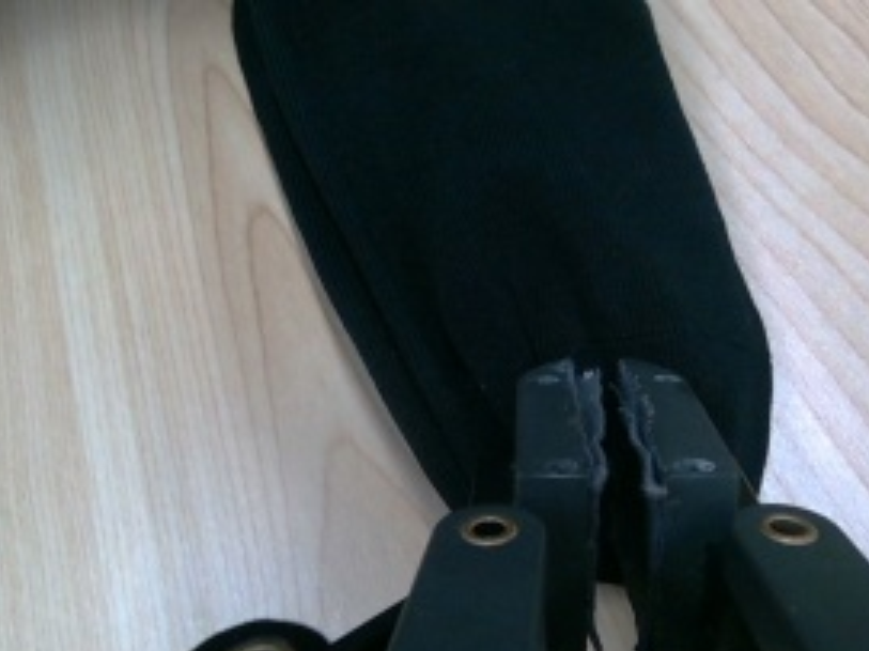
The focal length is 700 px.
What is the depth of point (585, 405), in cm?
9.3
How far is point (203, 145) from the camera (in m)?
0.16
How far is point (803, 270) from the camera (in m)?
0.12
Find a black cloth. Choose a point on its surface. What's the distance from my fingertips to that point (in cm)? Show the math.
Where the fingertips would meet: pixel (595, 425), depth ≈ 11.2 cm
Black cloth: pixel (492, 174), depth ≈ 12.3 cm
Forward = object depth - fingertip depth = 12.3 - 11.2 = 1.1 cm
Right of the fingertips ≈ -1.7 cm
Down from the fingertips ≈ -4.4 cm
Distance = √(forward² + right² + down²) = √(1.1² + (-1.7)² + (-4.4)²) = 4.8 cm
